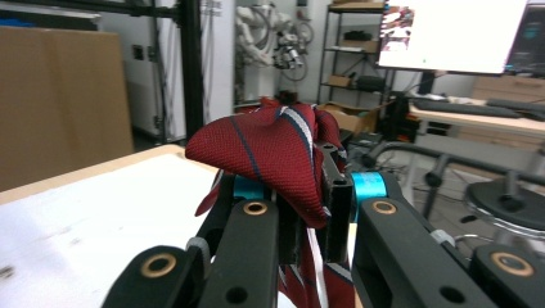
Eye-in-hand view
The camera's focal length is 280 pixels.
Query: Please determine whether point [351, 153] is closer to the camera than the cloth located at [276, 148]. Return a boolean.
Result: False
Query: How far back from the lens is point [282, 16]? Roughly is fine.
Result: Estimated at 3.1 m.
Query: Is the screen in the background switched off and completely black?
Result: No.
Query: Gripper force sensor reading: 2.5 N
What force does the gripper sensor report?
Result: 2.5 N
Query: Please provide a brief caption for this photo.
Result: Robot gripper holding a striped red cloth
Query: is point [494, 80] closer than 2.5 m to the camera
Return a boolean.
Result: True
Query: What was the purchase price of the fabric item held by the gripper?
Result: The photo cannot tell.
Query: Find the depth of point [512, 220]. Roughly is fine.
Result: About 0.9 m.
